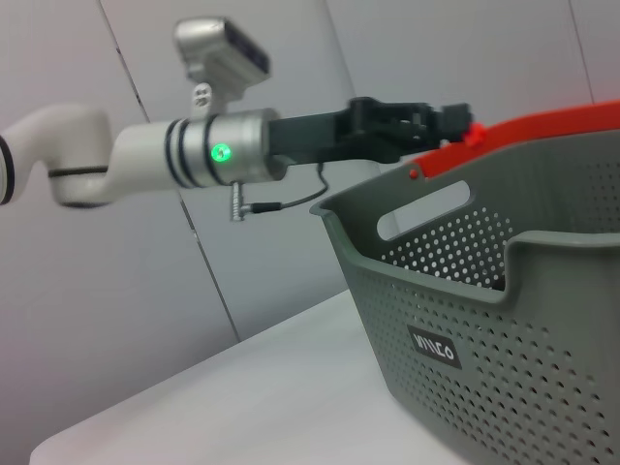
(1) Do you think the surface at (556, 352) or the surface at (491, 45) is closer to the camera?
Solution: The surface at (556, 352)
(2) What depth would a depth sensor at the camera report for the surface at (591, 208)?
Solution: 556 millimeters
(3) Check which of the surface at (547, 354) and the surface at (532, 167) is farther from the camera.
Solution: The surface at (532, 167)
(4) What distance separates the surface at (495, 35) from the surface at (491, 45)?
Solution: 12 millimeters
